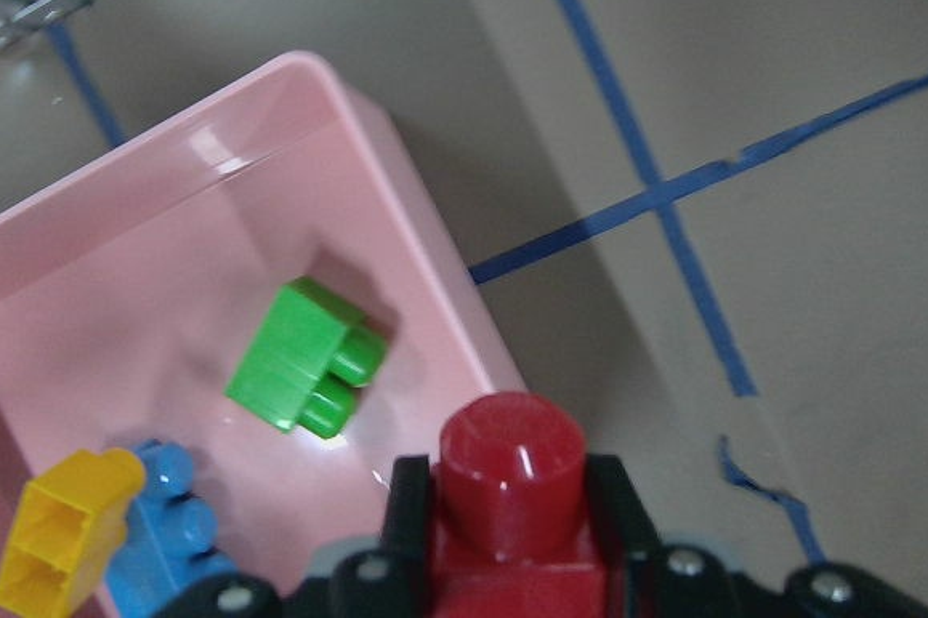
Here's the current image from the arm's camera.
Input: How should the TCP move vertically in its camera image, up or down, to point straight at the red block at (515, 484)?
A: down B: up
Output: B
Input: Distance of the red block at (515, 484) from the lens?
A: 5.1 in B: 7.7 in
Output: A
